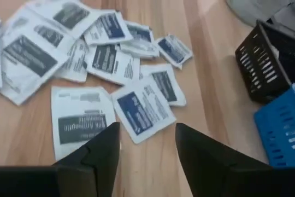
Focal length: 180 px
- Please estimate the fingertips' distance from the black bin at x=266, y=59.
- 0.215 m
